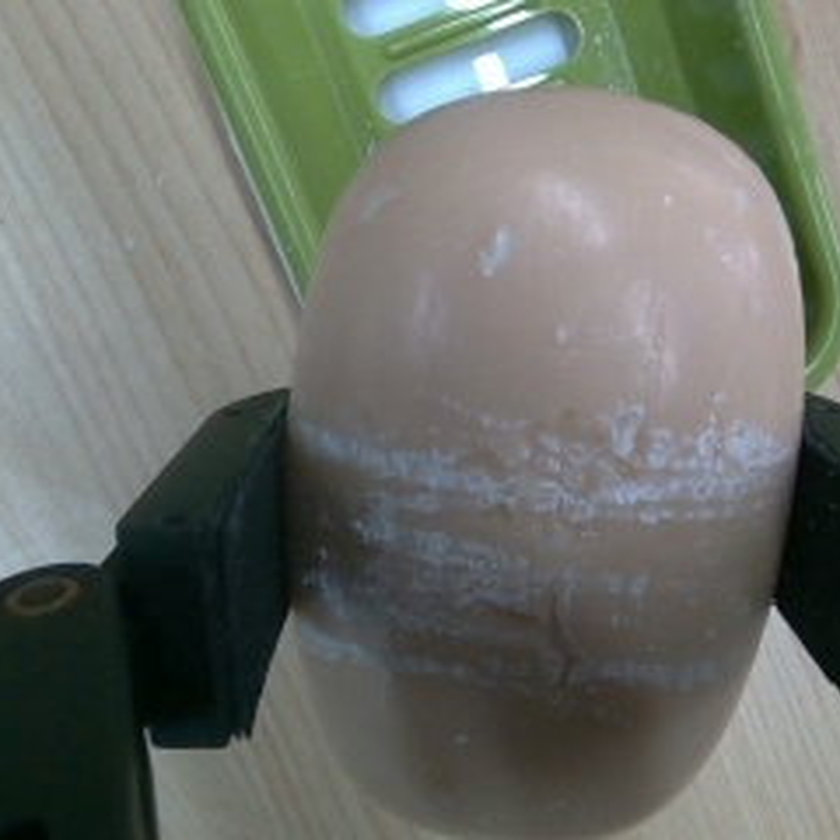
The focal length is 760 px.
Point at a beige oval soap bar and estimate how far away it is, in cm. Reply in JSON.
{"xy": [547, 414], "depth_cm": 7.3}
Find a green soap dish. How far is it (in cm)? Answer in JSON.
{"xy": [330, 68], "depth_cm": 15.2}
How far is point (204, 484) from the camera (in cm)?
7.4
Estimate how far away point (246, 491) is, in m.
0.075
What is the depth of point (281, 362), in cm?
16.5
